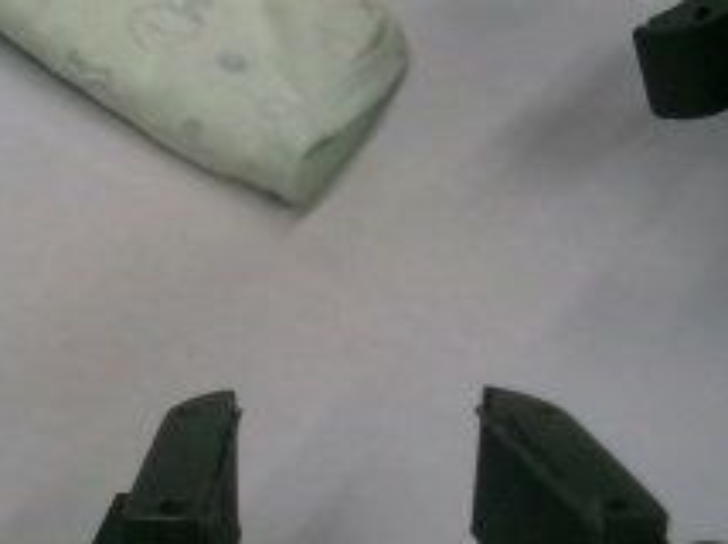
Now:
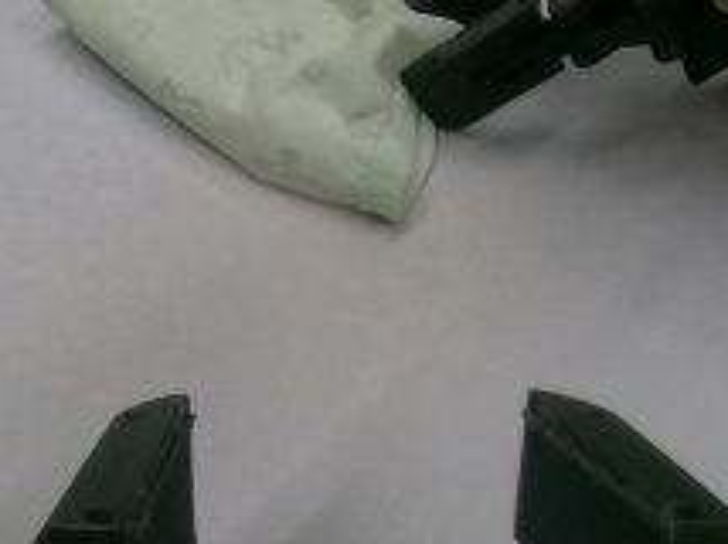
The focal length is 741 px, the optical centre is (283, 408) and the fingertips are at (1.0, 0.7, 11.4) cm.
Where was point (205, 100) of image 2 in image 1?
[114, 68]
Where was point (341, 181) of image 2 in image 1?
[241, 155]
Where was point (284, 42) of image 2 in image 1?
[192, 6]
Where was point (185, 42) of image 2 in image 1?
[90, 9]
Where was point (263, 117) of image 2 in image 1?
[172, 85]
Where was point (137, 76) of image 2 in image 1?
[40, 48]
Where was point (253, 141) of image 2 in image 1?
[160, 110]
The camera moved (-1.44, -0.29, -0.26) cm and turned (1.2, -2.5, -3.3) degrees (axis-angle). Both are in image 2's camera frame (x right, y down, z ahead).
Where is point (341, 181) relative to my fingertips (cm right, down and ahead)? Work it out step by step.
In image 1: (241, 155)
Lens distortion: small
Without the rotation = (241, 155) rotated by (-1.2, 2.5, 3.3) degrees = (288, 171)
Shift in x = 288 − 341 = -53 px
Pixels from centre = 288 − 283 = 5 px
Depth = (focal length × move right − pixels from centre × move ahead) ÷ shift = (741 × (-1.44) − 5 × (-0.26)) ÷ (-53) = (-1067.04 − (-1.3)) ÷ (-53) = -1065.74 ÷ (-53) = 20.1 cm
Right of the camera = (x − centre x) × depth ÷ focal length = (341 − 283) × 20.1 ÷ 741 = 1.6 cm
Down from the camera = (y − centre y) × depth ÷ focal length = (181 − 408) × 20.1 ÷ 741 = -6.2 cm
From the fingertips = (right, down, depth) − fingertips = (1.6, -6.2, 20.1) − (1.0, 0.7, 11.4) = (0.6, -6.9, 8.7) cm
If I closed now, would that point be between the fingertips? no
